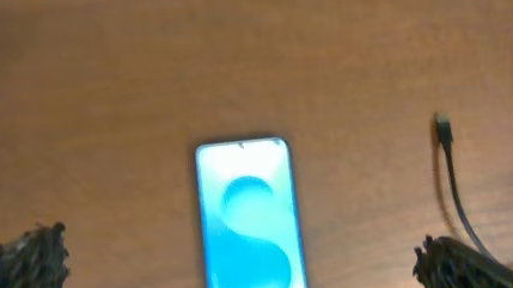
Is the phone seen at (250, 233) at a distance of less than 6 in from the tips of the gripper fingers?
no
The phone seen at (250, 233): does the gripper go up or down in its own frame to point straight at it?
down
